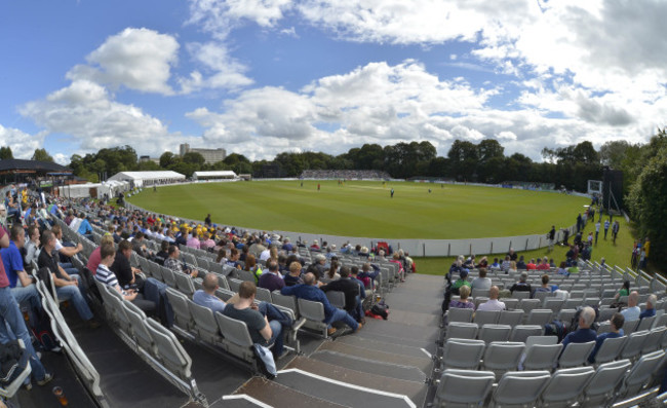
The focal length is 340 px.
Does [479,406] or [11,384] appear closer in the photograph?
[11,384]

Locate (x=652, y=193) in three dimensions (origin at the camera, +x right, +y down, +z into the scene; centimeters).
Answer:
(1707, -55, 1802)

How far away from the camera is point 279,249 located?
46.2 feet

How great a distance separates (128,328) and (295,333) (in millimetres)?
2248

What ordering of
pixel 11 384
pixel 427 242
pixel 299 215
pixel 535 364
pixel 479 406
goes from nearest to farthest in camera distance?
pixel 11 384 < pixel 479 406 < pixel 535 364 < pixel 427 242 < pixel 299 215

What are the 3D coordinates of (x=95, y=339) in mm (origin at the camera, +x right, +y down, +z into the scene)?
(-3336, 1902, 4723)

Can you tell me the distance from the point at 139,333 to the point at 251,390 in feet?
4.96

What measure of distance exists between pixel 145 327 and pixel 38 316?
1.91 m

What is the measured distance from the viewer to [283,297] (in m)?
5.91

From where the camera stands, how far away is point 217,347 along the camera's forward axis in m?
4.80

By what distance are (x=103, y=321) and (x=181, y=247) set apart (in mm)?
7481

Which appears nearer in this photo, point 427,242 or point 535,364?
point 535,364

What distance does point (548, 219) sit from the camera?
111 feet

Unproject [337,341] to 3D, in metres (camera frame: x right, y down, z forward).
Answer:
(0.06, 2.48, 6.07)

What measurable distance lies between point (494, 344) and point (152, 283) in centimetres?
506

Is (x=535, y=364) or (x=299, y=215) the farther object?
(x=299, y=215)

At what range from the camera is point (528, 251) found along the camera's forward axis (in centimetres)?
2141

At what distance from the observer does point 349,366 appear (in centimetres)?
492

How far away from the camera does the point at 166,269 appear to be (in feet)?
22.4

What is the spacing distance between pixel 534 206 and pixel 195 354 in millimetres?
49058

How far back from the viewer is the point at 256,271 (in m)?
8.20

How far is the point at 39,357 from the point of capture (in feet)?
13.8

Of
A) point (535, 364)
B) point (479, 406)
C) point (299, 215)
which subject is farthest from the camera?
point (299, 215)
